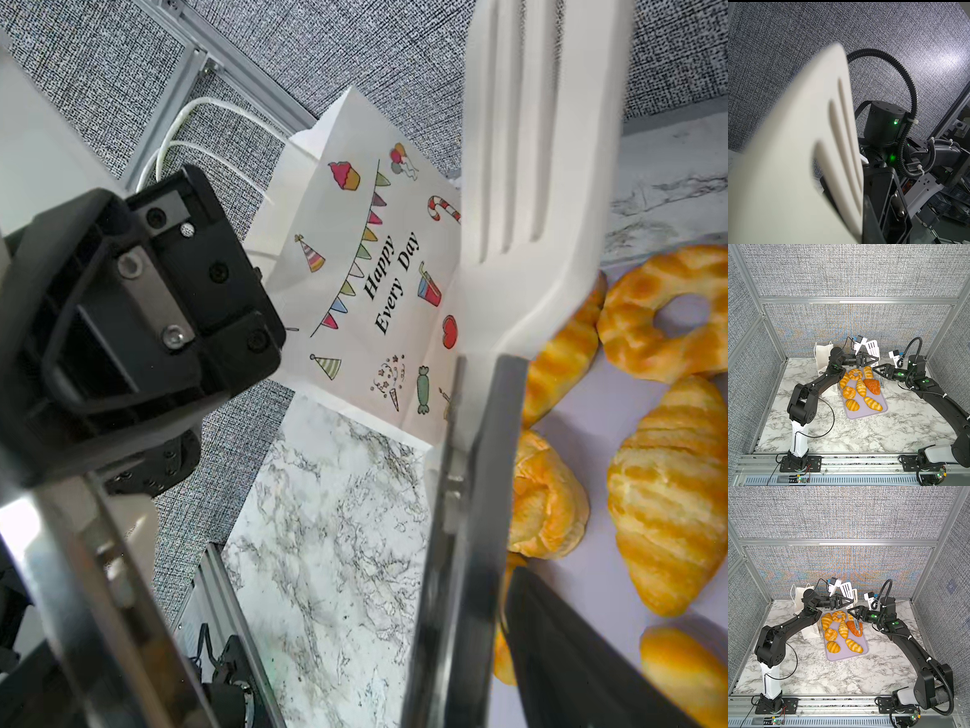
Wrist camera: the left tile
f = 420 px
- hand lateral shift for the paper bag near x=369, y=280 (metres): right 0.038
- L/R offset to the pastries near x=676, y=499 (metres): right 0.211
- distance camera to the pastries near x=676, y=499 (metres): 0.252
